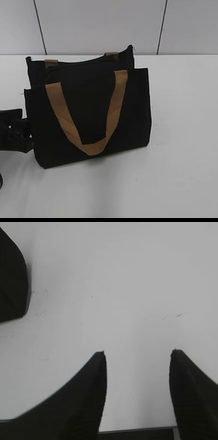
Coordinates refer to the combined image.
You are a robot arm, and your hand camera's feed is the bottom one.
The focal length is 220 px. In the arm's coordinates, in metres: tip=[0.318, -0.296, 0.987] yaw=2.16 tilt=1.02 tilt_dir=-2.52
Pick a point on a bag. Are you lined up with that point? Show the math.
Bag: pixel (8, 281)
Where the gripper would land if lowered straight down: (145, 430)
Offset right in the image ~ -0.212 m
Offset up in the image ~ 0.217 m
Image right, in the arm's axes = (cos(yaw), sin(yaw)) = (cos(2.16), sin(2.16)) = (-0.556, 0.831)
Image up, in the arm's axes = (-sin(yaw), cos(yaw)) = (-0.831, -0.556)
Move = offset right * image right + offset up * image up = -0.212 * (-0.556, 0.831) + 0.217 * (-0.831, -0.556) = (-0.062, -0.297) m
Target = tip + move = (0.318, -0.296) + (-0.062, -0.297) = (0.256, -0.593) m
Length of the move = sqrt((-0.062)**2 + (-0.297)**2) = 0.303 m
Lined up (within 0.02 m)? 0.303 >= 0.02, so no
